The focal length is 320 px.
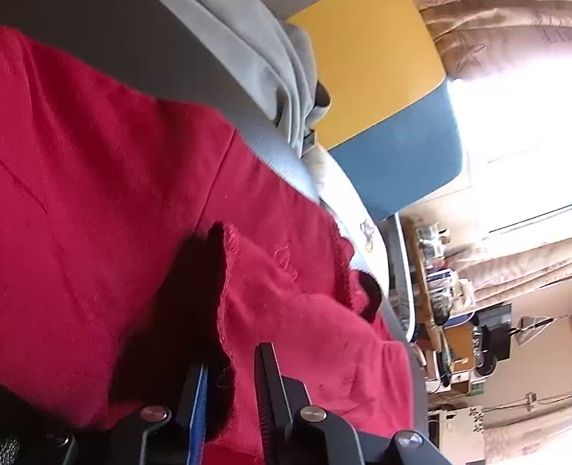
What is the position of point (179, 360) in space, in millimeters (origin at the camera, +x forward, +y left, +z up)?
(110, 40, -49)

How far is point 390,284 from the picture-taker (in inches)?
38.83

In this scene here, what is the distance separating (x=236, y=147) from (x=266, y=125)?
0.424ft

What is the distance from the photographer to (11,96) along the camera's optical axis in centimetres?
7.9

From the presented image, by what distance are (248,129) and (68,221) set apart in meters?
0.19

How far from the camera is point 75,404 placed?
7.7 centimetres

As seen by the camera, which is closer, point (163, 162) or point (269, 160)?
point (163, 162)

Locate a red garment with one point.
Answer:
[7,163]

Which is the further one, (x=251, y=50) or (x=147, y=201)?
(x=251, y=50)

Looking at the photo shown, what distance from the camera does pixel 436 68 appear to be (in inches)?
30.02

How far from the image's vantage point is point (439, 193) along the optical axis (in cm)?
139.5

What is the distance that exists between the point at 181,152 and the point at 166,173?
1.4cm

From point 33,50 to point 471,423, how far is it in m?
3.15

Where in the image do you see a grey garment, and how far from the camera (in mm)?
(241,22), 455 mm

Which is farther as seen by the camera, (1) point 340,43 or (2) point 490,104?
(2) point 490,104

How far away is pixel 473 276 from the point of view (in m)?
1.56

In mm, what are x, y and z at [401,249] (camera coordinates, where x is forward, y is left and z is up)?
(1029, -387, -49)

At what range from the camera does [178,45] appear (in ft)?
0.69

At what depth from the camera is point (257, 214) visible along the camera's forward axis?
0.18m
